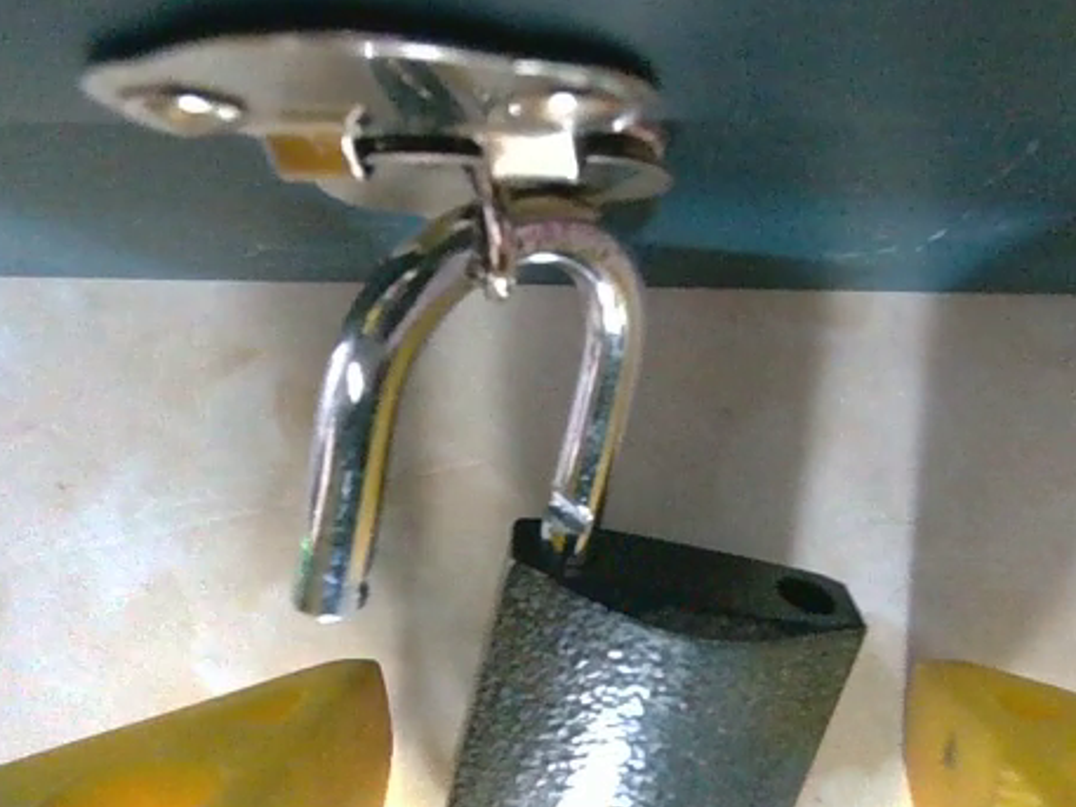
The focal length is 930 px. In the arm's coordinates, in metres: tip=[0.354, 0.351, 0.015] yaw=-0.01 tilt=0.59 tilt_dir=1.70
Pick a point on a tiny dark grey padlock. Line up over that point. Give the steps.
Tiny dark grey padlock: at (655, 702)
Going straight down, the gripper lands at: (649, 707)
Error right in the image: about 0.002 m
Error up in the image: about 0.005 m
Image right, in the arm's axes = (cos(yaw), sin(yaw)) = (cos(-0.01), sin(-0.01)) = (1.000, -0.010)
Image up, in the arm's axes = (-sin(yaw), cos(yaw)) = (0.010, 1.000)
Move = error right * image right + error up * image up = 0.002 * (1.000, -0.010) + 0.005 * (0.010, 1.000) = (0.002, 0.005) m
Target = tip + move = (0.354, 0.351) + (0.002, 0.005) = (0.356, 0.356) m
Distance to move = sqrt(0.002^2 + 0.005^2) = 0.005 m
Lined up before moving (within 0.02 m)? 0.005 < 0.02, so yes
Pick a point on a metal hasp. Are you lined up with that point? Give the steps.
Metal hasp: at (384, 102)
Going straight down, the gripper lands at: (649, 707)
Error right in the image: about -0.010 m
Error up in the image: about 0.043 m
Image right, in the arm's axes = (cos(yaw), sin(yaw)) = (cos(-0.01), sin(-0.01)) = (1.000, -0.010)
Image up, in the arm's axes = (-sin(yaw), cos(yaw)) = (0.010, 1.000)
Move = error right * image right + error up * image up = -0.010 * (1.000, -0.010) + 0.043 * (0.010, 1.000) = (-0.010, 0.043) m
Target = tip + move = (0.354, 0.351) + (-0.010, 0.043) = (0.344, 0.394) m
Distance to move = sqrt((-0.010)^2 + 0.043^2) = 0.044 m
Lined up (within 0.02 m)? 0.044 >= 0.02, so no
